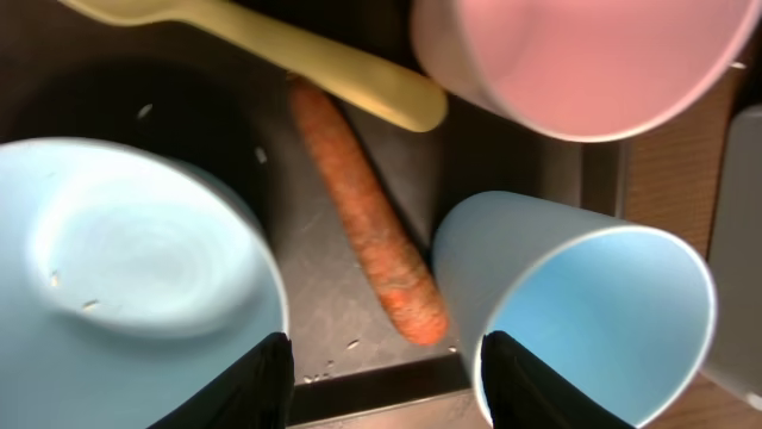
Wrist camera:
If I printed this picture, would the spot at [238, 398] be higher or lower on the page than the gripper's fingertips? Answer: lower
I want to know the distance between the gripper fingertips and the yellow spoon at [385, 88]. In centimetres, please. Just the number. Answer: 10.2
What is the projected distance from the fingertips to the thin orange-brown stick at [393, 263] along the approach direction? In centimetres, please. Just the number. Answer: 6.4
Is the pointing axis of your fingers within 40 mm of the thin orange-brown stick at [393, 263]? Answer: yep
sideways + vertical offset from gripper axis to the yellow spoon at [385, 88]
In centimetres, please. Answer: 0.1 right, 5.0 up
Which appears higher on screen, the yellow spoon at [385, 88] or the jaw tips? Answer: the yellow spoon at [385, 88]
